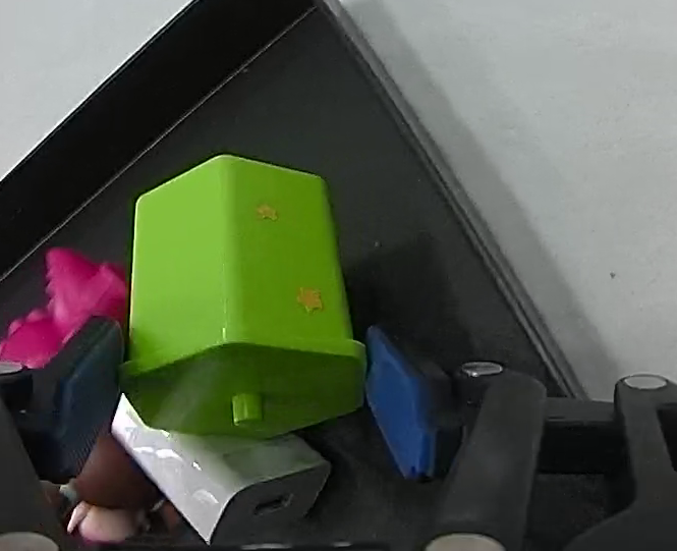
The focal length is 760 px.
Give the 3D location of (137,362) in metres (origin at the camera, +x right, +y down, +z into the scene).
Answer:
(-0.035, 0.016, 0.129)

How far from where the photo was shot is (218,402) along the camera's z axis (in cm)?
13.6

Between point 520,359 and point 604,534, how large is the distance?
115 millimetres

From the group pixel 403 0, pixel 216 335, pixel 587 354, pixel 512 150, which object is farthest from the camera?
pixel 403 0

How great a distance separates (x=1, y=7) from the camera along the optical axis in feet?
1.286

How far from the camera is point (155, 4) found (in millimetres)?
303

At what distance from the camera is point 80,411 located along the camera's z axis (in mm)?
104

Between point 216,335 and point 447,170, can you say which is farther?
point 447,170

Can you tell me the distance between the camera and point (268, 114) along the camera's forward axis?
23.8 cm

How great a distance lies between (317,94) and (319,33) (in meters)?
0.023

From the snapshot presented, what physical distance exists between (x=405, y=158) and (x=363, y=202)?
0.055 ft

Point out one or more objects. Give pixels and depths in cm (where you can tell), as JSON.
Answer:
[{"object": "black tray", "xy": [326, 9]}, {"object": "green block", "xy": [234, 286], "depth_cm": 12.8}, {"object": "white charger", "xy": [234, 484], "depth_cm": 14.9}]

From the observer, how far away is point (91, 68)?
317mm

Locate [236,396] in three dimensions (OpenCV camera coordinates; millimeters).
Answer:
(-18, 22, 134)

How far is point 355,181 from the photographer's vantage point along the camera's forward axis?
0.214 meters

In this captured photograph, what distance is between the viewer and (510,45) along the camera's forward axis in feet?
0.655

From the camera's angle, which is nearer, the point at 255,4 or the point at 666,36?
the point at 666,36

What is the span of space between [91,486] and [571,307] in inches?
5.27
